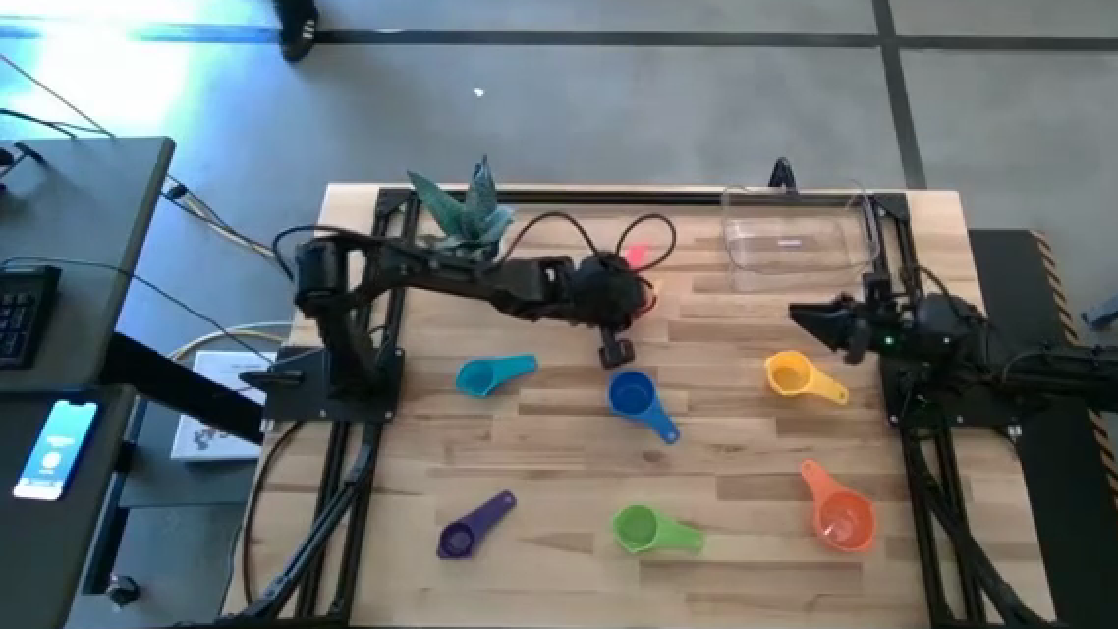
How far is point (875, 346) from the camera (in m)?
0.862
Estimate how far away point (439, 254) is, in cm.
74.8
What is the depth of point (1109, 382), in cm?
83.0
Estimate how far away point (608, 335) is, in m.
0.962
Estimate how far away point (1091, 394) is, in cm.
88.6
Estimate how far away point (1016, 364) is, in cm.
84.0
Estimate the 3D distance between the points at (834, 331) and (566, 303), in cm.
36.7
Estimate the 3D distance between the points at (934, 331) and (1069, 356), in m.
0.215
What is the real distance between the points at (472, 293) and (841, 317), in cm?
48.6
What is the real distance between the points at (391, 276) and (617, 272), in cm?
29.3
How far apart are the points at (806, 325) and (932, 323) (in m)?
0.159
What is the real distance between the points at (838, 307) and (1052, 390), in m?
0.329
